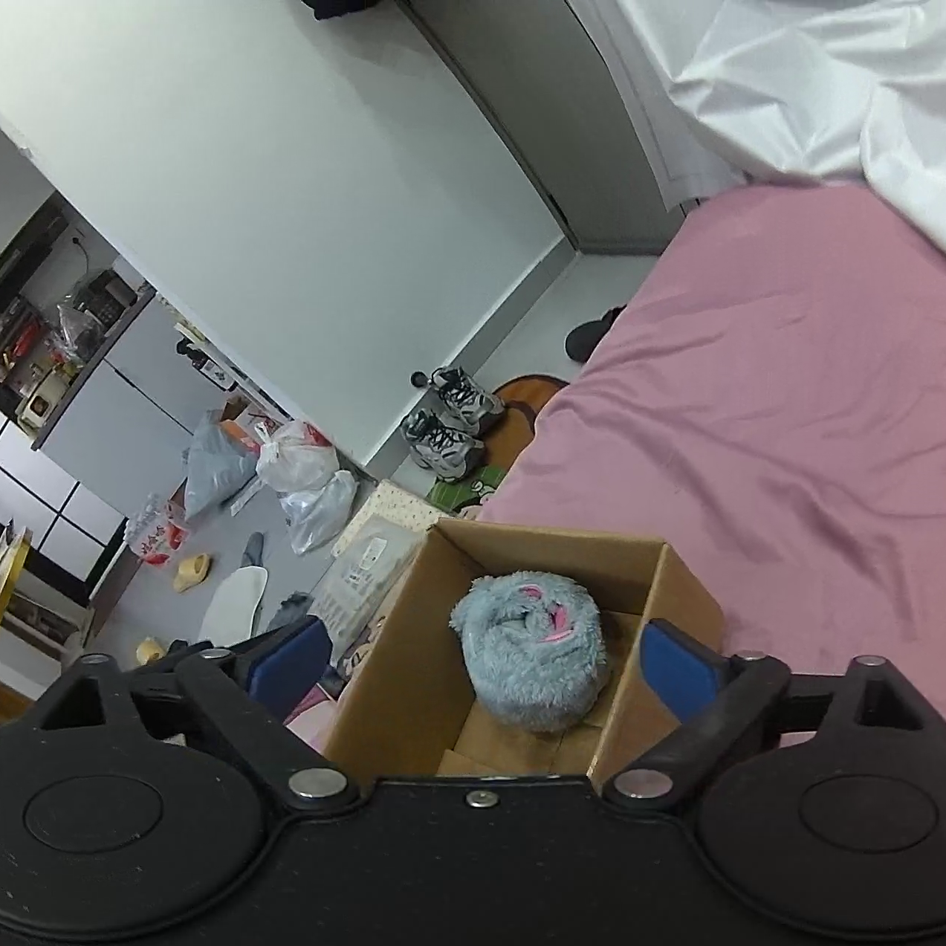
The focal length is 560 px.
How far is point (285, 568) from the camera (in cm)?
145.2
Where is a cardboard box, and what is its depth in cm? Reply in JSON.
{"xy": [411, 716], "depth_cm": 31.2}
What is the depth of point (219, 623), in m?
1.489
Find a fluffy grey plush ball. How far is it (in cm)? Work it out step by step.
Pixel: (534, 652)
Edges: (466, 664), (601, 638)
Apparent size = √((601 - 466)² + (664 - 638)²) = 137 px
Actual size ≈ 7.0 cm
Depth = focal length · actual size / apparent size = 560 · 7.0 / 137 = 28.6 cm
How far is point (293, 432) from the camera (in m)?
1.341
